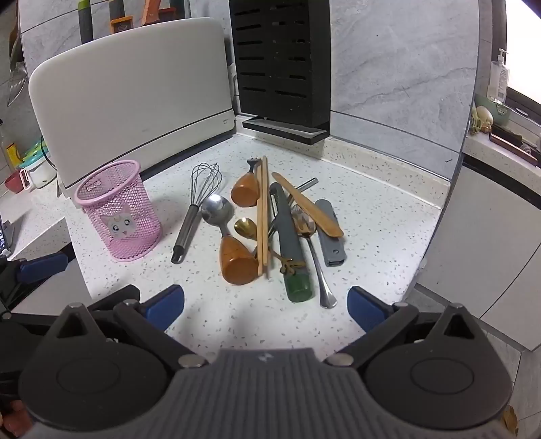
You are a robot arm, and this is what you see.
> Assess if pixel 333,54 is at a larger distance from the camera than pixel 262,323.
Yes.
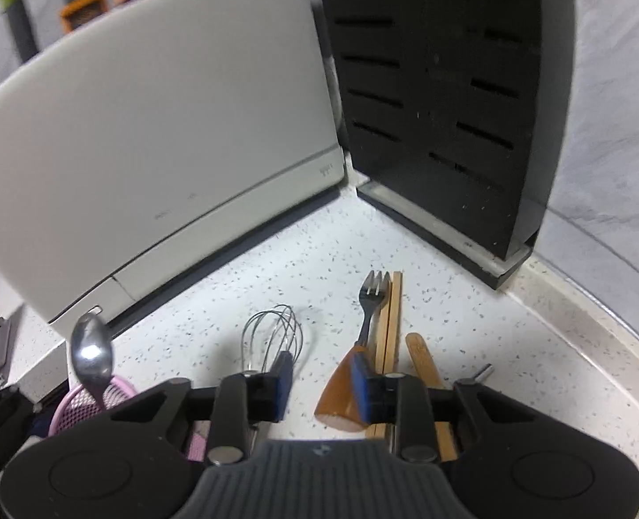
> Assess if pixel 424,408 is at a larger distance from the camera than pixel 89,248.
No.
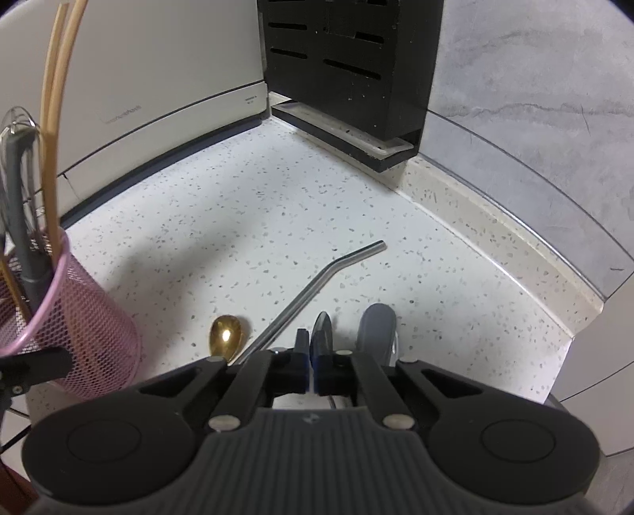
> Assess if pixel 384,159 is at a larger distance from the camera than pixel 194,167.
No.
